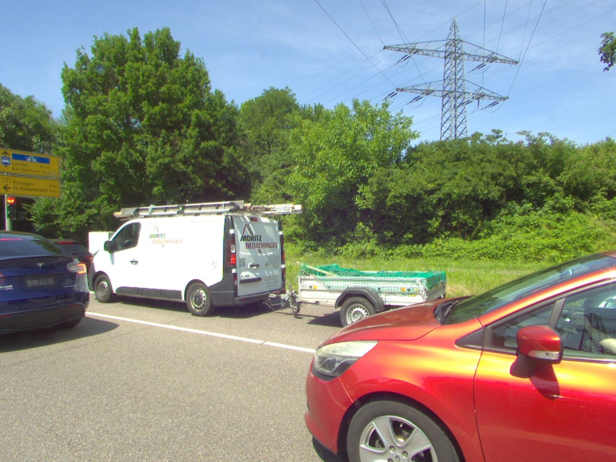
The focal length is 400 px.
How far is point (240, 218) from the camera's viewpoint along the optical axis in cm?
756

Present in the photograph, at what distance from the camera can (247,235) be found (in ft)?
25.3

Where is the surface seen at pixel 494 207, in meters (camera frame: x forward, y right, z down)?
(18.64, 8.60, -1.02)

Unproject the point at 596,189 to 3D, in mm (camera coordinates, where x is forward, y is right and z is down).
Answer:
(17915, 12741, -1775)

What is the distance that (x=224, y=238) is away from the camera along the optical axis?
24.1 ft

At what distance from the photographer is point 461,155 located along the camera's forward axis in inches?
791

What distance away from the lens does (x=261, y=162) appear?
30936mm

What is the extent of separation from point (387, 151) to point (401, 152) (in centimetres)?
145

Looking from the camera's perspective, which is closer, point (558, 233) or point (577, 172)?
point (558, 233)

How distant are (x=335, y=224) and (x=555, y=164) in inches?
399

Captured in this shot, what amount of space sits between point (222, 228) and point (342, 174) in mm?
12068

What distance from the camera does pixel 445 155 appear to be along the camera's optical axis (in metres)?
21.3

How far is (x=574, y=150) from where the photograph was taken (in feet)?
59.2

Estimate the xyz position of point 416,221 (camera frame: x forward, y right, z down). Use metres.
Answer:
(18.58, 5.02, -0.43)

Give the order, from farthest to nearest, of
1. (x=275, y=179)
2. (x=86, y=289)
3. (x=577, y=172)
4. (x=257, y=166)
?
1. (x=257, y=166)
2. (x=275, y=179)
3. (x=577, y=172)
4. (x=86, y=289)

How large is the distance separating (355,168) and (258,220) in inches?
468

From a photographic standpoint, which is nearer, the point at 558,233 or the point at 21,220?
the point at 558,233

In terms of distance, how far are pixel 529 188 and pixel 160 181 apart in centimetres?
1981

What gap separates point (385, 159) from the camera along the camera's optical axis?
19.2 m

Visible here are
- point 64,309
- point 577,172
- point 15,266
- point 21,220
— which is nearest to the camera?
point 15,266

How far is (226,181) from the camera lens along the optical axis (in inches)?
1042

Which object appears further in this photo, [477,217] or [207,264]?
[477,217]

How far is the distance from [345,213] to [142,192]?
1585cm
